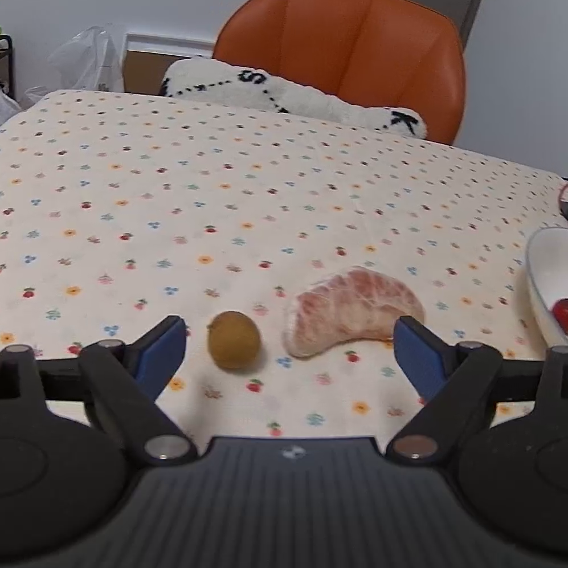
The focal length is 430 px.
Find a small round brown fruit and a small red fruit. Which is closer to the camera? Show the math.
Small round brown fruit: at (234, 339), depth ≈ 18.8 cm
Small red fruit: at (567, 310), depth ≈ 25.4 cm
Comparison: 18.8 < 25.4
Closer: small round brown fruit
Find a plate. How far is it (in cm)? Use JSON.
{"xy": [567, 262], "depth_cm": 31.3}
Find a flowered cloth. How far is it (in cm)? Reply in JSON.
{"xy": [101, 215], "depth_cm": 26.3}
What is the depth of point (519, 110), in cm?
129.6
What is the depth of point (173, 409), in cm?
17.0
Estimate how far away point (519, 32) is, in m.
1.279
